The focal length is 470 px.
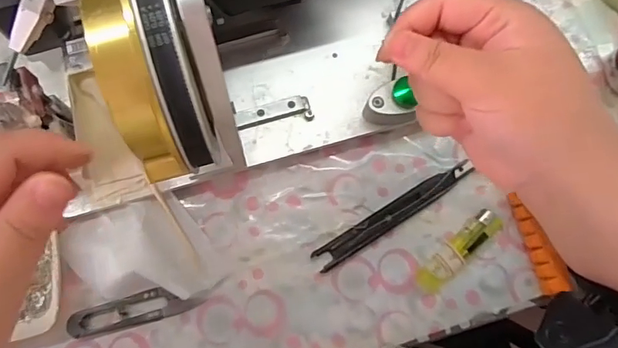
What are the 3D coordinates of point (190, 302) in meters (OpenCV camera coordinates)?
(-0.090, 0.097, 0.349)

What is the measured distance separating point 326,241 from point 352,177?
0.056 meters

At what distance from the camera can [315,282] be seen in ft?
1.202

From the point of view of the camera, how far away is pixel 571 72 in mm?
215

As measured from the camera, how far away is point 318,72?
0.383m

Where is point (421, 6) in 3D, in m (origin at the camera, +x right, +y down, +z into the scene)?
(0.054, -0.082, 0.231)

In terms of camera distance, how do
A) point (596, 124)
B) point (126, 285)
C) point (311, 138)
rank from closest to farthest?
1. point (596, 124)
2. point (126, 285)
3. point (311, 138)

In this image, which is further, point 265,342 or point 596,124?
point 265,342

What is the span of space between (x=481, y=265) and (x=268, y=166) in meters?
0.183

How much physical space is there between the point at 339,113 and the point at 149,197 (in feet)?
0.542

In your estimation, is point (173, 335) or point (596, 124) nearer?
point (596, 124)

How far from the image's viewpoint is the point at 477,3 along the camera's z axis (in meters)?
0.224

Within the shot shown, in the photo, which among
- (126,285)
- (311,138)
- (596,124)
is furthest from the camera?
(311,138)

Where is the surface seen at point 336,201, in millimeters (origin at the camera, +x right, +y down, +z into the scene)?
(21, 21, 380)

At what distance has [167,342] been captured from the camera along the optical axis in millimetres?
347

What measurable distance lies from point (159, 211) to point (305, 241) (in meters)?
0.116

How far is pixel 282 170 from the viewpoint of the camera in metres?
0.375

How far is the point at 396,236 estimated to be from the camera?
38.1 cm

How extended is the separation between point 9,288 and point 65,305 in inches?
8.16

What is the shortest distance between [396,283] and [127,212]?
214 mm

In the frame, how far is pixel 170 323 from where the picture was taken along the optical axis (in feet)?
1.142

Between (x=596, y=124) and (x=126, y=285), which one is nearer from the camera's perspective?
(x=596, y=124)

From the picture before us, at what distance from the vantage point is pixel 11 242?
0.156m
